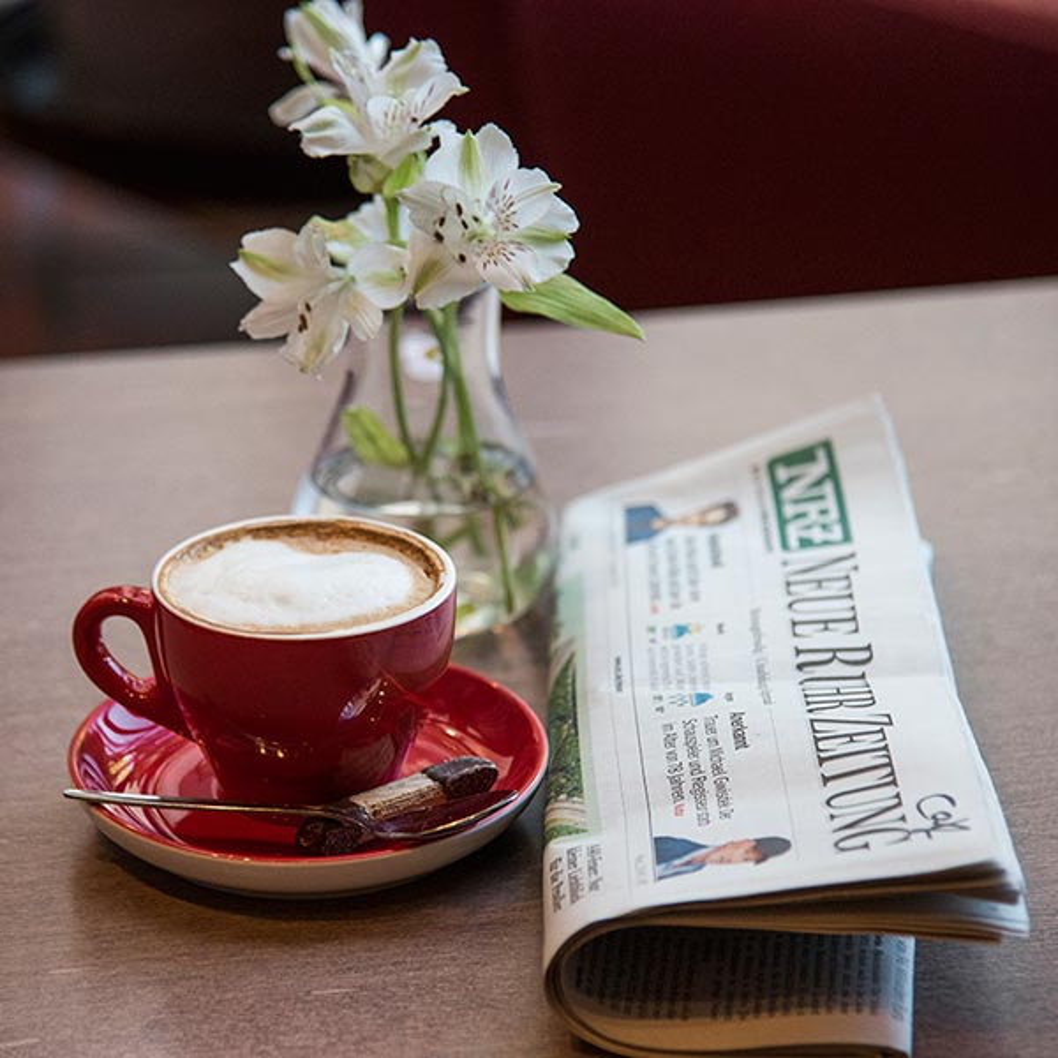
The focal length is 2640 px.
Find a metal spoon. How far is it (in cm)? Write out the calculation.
Pixel: (337, 812)
Edges: (62, 794), (510, 801)
Apparent size = √((510 − 62)² + (801 − 794)²) = 448 px
Real size ≈ 13.3 cm
Distance from the camera = focal length × real size / apparent size = 2640 × 13.3 / 448 = 78.4 cm
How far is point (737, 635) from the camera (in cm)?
88.7
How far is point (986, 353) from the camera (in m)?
1.231
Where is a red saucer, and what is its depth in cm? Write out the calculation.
Pixel: (272, 841)
Edges: (92, 817), (543, 767)
Apparent size = √((543 − 92)² + (817 − 767)²) = 454 px
Real size ≈ 14.1 cm
Distance from the camera = focal length × real size / apparent size = 2640 × 14.1 / 454 = 82.0 cm
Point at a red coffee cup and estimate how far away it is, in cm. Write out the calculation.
Pixel: (283, 665)
Edges: (81, 665), (452, 640)
Apparent size = √((452 − 81)² + (665 − 640)²) = 372 px
Real size ≈ 11.0 cm
Distance from the camera = focal length × real size / apparent size = 2640 × 11.0 / 372 = 78.1 cm
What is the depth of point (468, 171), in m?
0.825
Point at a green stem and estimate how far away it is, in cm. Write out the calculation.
Pixel: (473, 439)
Edges: (441, 309), (512, 612)
Apparent size = √((512 − 441)² + (612 − 309)²) = 311 px
Real size ≈ 11.1 cm
Distance from the camera = focal length × real size / apparent size = 2640 × 11.1 / 311 = 94.2 cm
